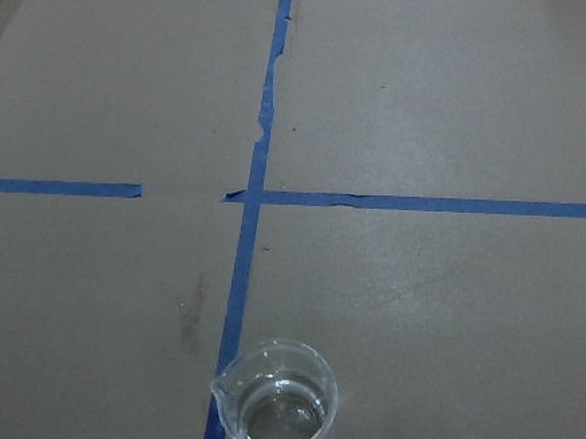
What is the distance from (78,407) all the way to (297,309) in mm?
122

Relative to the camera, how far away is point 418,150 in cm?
40.6

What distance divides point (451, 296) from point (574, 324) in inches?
2.63

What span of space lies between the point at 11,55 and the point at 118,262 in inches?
8.40

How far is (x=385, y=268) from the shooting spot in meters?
0.359

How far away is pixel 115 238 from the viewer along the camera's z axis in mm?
378

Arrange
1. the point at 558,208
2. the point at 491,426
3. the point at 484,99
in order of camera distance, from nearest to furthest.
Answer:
the point at 491,426
the point at 558,208
the point at 484,99

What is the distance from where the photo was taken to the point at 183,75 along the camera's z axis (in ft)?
1.487

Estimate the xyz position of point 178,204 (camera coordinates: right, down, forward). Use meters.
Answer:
(-0.071, -0.010, 0.390)

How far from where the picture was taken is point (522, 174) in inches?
15.41

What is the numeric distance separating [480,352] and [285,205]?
143 mm

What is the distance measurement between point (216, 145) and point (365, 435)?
0.679 ft

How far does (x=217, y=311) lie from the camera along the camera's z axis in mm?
349

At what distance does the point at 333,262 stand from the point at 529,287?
0.111 metres

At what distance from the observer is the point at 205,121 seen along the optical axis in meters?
0.427

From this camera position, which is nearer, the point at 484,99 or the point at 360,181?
the point at 360,181

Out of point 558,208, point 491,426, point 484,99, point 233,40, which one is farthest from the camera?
point 233,40

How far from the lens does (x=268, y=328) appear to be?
1.124 ft

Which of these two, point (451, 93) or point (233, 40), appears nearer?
point (451, 93)

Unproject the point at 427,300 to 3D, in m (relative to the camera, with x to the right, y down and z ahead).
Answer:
(0.075, 0.045, 0.347)

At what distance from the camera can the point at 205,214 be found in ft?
1.263

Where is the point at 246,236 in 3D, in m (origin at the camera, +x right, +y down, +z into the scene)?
(-0.028, 0.010, 0.375)

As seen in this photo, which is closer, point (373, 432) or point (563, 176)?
point (373, 432)
